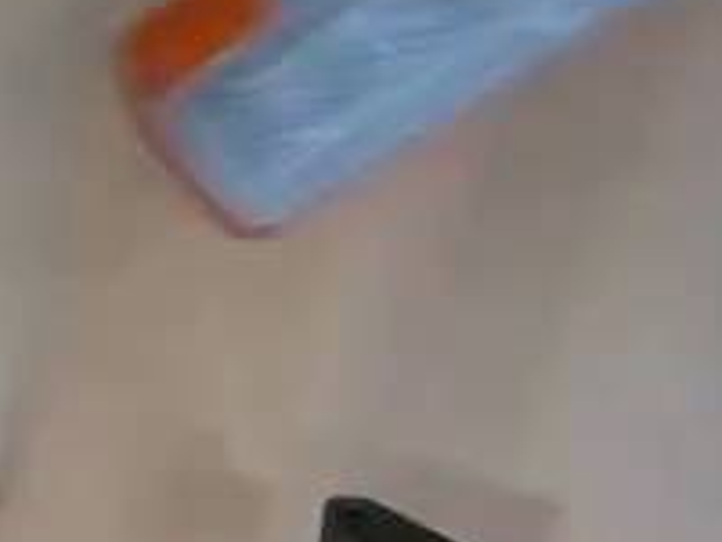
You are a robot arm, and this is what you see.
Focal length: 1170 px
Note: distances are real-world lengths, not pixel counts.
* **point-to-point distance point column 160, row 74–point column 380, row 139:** 1.1 inches.
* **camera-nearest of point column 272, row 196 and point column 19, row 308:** Point column 272, row 196.
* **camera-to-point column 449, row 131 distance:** 7.0 inches.
